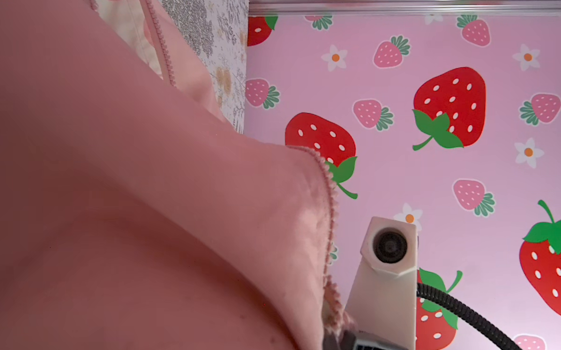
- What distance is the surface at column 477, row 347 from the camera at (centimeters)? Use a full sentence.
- Relative to the camera, the surface at column 477, row 347 sits at a depth of 62.1 cm.
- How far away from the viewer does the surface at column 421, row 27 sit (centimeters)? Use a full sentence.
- The range from the camera to the surface at column 421, row 27 is 72.0 cm.
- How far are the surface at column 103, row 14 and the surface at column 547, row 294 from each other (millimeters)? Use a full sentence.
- Between the surface at column 103, row 14 and the surface at column 547, row 294, the distance is 845 mm.
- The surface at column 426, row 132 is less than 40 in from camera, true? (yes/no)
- Yes.
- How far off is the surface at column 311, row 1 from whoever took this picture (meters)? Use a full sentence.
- From where the picture was taken, the surface at column 311, row 1 is about 0.748 m away.
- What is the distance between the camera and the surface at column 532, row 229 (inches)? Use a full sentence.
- The surface at column 532, row 229 has a depth from the camera of 24.4 in.
